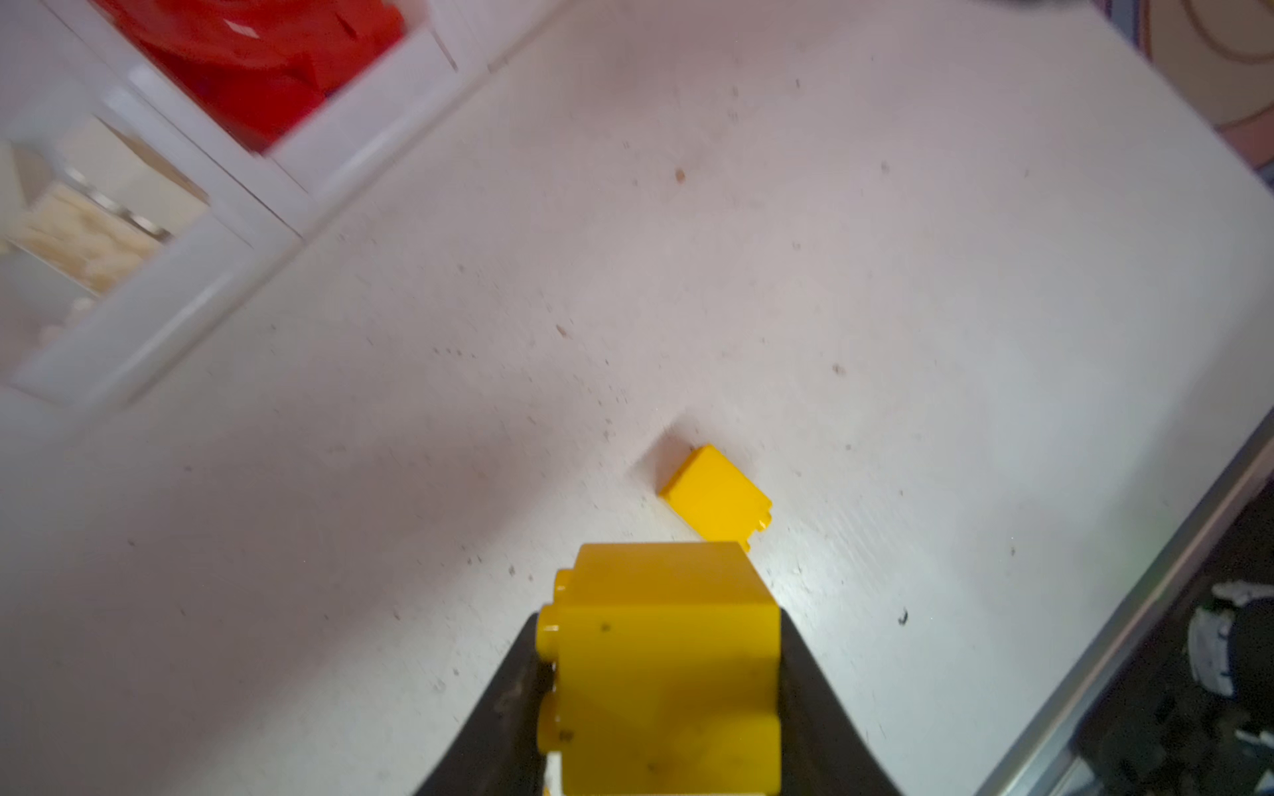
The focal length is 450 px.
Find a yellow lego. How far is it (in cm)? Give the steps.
Location: (657, 631)
Opposite edges: (555, 670), (778, 667)
Size in pixels = sqrt((778 - 555)**2 + (670 - 667)**2) = 223 px
Physical size ~ 3.8 cm
Distance = focal length * physical size / size in pixels = 450 * 3.8 / 223 = 7.7 cm
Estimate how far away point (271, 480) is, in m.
0.210
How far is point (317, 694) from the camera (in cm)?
19.7
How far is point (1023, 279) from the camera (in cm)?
26.5
